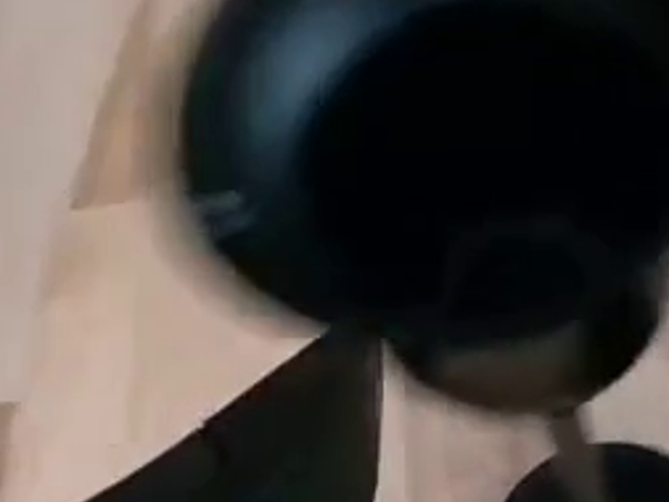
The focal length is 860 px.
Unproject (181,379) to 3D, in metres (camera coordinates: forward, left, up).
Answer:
(0.280, 0.046, -0.040)

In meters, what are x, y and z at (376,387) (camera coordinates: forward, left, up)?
(0.100, -0.005, -0.016)

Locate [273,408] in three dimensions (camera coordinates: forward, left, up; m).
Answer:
(0.080, 0.005, -0.014)

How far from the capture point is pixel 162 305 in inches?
11.60

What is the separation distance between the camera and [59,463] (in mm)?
279

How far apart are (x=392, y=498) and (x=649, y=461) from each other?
0.071 m

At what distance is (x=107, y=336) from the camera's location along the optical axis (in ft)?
0.970

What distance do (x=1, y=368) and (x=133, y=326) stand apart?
0.047 meters

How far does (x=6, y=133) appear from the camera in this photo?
1.167 feet

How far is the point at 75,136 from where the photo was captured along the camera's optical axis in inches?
13.56

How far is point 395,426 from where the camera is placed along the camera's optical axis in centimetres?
25.0

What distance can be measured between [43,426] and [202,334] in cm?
5.6

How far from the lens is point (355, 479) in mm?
90

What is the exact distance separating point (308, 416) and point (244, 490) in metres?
0.014

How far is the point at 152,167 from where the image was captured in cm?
32.4

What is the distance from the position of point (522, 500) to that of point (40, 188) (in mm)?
212

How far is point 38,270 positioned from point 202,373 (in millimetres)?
80

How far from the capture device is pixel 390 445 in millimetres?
248
